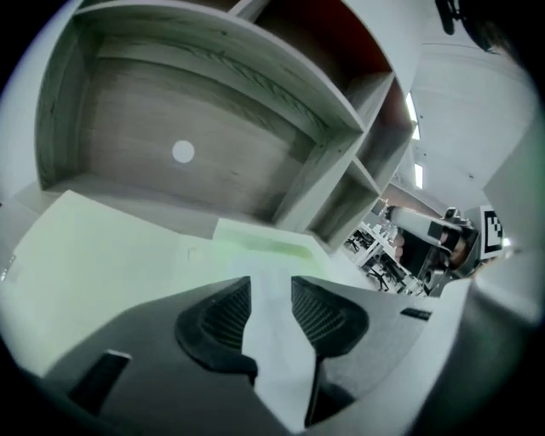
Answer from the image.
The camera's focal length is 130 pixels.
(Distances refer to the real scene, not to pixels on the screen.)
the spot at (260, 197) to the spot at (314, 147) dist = 216 mm
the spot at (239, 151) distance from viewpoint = 281 mm
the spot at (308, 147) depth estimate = 330 mm
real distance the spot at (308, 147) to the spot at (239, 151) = 191 mm
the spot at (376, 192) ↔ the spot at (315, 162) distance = 251 mm
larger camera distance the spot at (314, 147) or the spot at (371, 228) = the spot at (371, 228)
